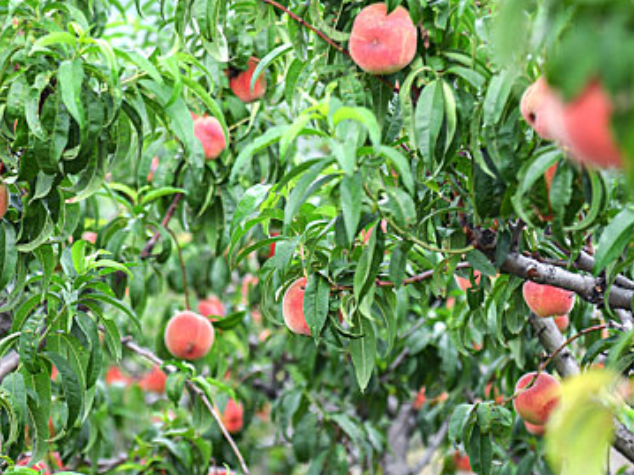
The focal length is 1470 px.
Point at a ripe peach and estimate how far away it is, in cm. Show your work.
Location: (590, 128)
Opposite edges: (585, 87), (599, 165)
Span in the image = √((599 - 585)² + (165 - 87)²) = 79 px
Physical span ≈ 5.8 cm
Depth = focal length · physical span / span in the image = 1470 · 5.8 / 79 = 107.9 cm
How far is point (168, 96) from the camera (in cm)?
188.1
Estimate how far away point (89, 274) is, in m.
2.02
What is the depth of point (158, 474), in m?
2.53
